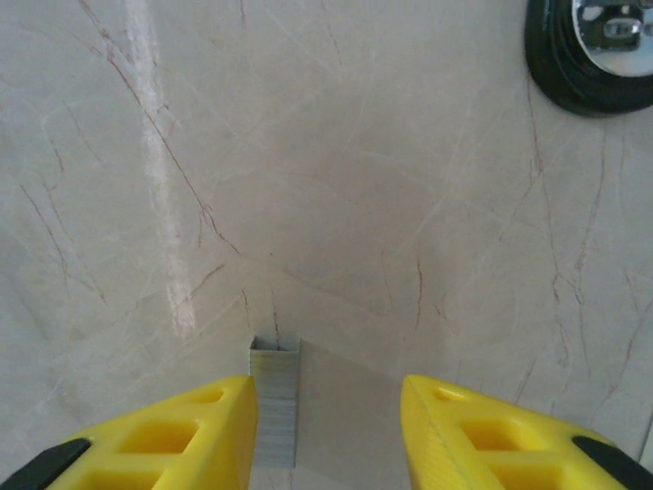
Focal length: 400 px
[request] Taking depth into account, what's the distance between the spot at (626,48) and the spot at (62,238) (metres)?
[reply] Close to 0.133 metres.
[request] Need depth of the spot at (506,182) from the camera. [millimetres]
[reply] It's roughly 95 millimetres from the lens.
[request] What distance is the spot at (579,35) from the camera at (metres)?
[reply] Approximately 0.078 metres.
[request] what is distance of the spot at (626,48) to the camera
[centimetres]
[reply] Looks like 7.8 centimetres.
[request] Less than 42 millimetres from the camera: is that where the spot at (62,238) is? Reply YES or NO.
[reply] NO.
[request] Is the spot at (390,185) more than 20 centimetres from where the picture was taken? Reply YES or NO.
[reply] NO.
